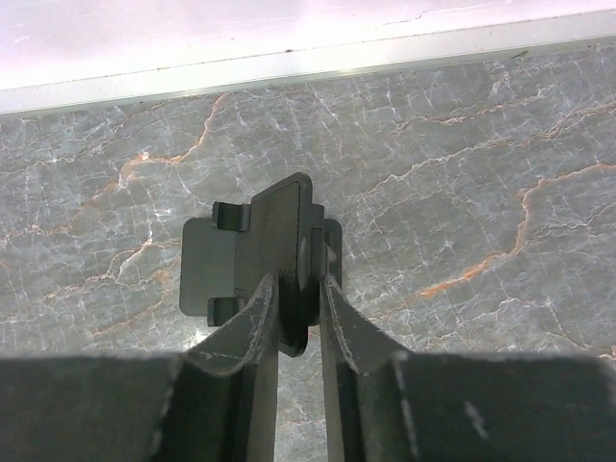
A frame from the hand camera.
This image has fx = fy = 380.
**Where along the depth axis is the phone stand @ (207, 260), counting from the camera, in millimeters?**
roughly 269 millimeters

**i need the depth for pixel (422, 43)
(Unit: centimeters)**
roughly 28.3 centimeters

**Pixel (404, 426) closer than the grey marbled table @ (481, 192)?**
yes

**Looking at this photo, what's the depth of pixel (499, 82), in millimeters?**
roughly 278 millimeters

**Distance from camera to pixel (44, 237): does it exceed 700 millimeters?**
no

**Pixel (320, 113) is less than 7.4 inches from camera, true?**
no

